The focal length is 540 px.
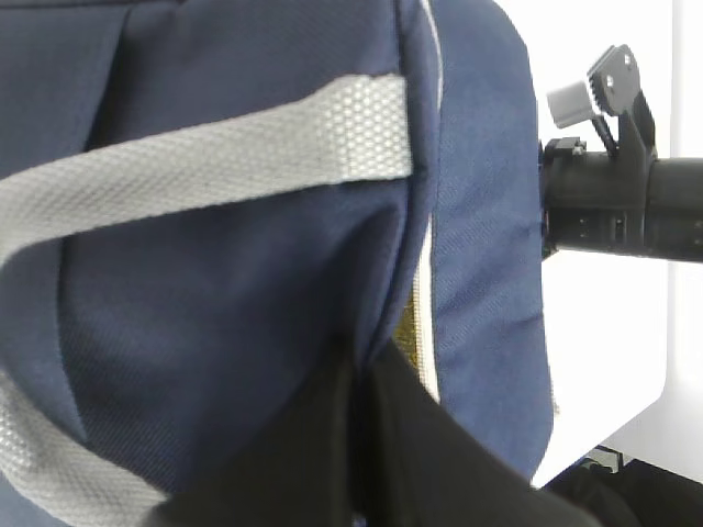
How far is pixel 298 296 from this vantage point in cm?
12.0

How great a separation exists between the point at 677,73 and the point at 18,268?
0.819m

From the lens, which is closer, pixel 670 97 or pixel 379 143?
pixel 379 143

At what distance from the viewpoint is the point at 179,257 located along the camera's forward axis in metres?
0.121

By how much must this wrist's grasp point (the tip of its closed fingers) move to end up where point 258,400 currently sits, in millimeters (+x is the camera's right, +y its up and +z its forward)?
(-23, -3, 2)

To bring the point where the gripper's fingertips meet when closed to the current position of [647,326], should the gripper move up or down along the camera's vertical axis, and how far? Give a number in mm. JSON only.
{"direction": "down", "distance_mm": 73}

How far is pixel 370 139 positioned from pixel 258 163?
2.3 centimetres

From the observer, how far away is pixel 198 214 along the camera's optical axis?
119mm

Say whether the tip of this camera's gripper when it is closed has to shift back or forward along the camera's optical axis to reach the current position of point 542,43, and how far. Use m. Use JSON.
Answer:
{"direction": "forward", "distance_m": 0.407}

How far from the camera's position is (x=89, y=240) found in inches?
4.74

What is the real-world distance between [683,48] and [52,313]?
82.2 cm

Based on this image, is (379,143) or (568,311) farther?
(568,311)

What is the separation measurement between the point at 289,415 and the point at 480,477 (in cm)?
3.0

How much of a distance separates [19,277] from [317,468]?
8.9 cm

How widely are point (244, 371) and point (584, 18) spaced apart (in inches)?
23.22

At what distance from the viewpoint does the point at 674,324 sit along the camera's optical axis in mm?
763

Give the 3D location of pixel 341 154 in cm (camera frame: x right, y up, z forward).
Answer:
(-0.2, 1.8, 10.7)

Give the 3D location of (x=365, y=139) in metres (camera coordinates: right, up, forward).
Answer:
(0.003, 0.021, 0.108)

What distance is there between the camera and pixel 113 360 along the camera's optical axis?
0.124 metres

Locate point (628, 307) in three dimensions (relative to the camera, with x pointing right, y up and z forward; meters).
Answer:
(0.341, -0.077, 0.671)

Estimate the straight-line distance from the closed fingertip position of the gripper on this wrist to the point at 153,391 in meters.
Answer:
0.048

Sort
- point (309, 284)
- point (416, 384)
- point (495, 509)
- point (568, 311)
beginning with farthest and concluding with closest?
point (568, 311)
point (309, 284)
point (416, 384)
point (495, 509)

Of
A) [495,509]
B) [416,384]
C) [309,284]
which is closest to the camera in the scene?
[495,509]

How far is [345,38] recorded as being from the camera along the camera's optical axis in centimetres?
10.9

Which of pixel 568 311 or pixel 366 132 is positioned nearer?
pixel 366 132

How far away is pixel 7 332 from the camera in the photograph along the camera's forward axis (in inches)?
4.76

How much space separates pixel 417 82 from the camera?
10.9 centimetres
